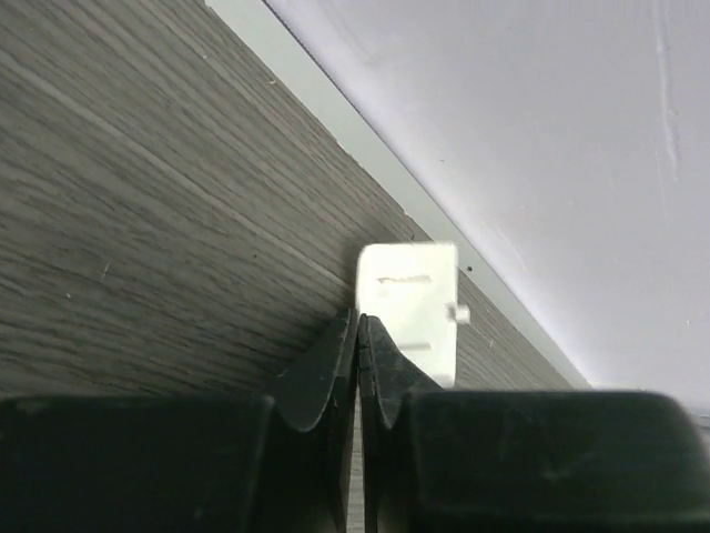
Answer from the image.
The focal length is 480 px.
[INFO] the spot at pixel (46, 253) z distance from camera: 8.5 centimeters
[INFO] the spot at pixel (503, 299) distance to camera: 27.1 centimeters
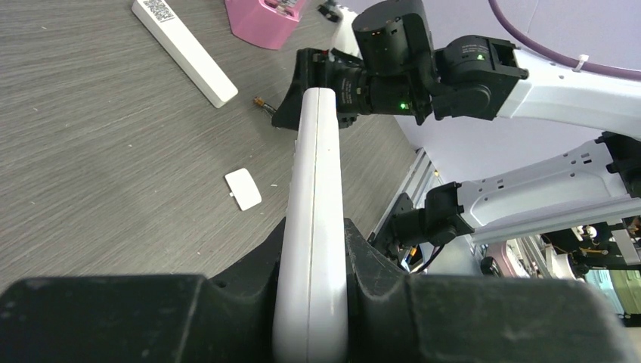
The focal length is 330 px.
[INFO] the spot at pixel (495, 51) z distance from camera: 32.8 centimeters
[INFO] the spot at pixel (38, 78) distance to camera: 29.4 centimeters
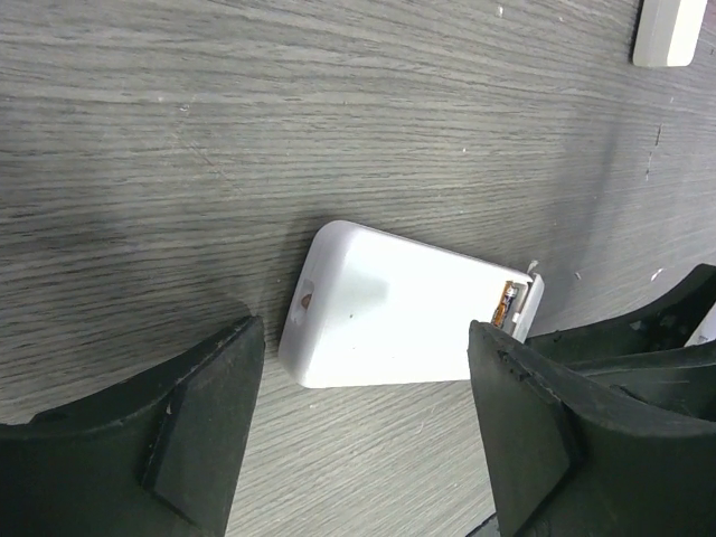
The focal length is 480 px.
[INFO] the spot at pixel (44, 83) z distance from camera: 10.0 centimeters
[INFO] the spot at pixel (314, 121) distance to camera: 14.4 centimeters
